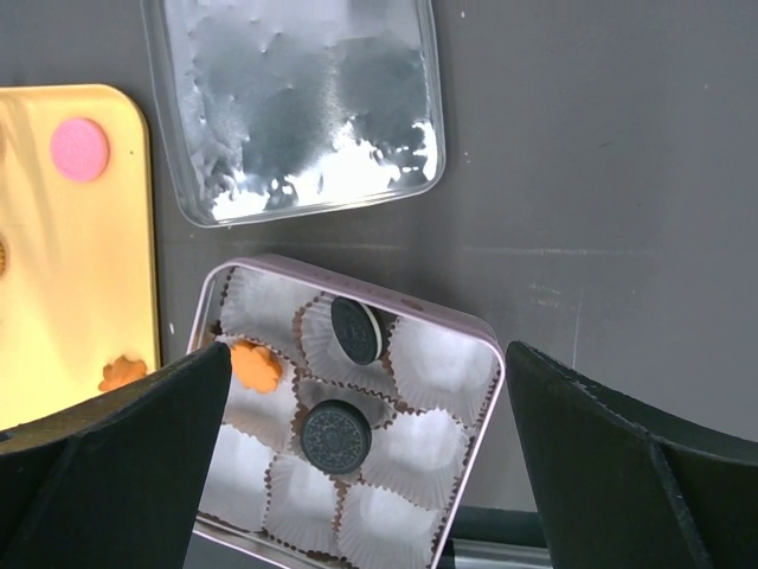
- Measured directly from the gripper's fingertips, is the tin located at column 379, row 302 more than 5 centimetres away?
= Yep
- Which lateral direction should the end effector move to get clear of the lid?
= right
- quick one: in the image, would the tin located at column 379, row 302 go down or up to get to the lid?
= up
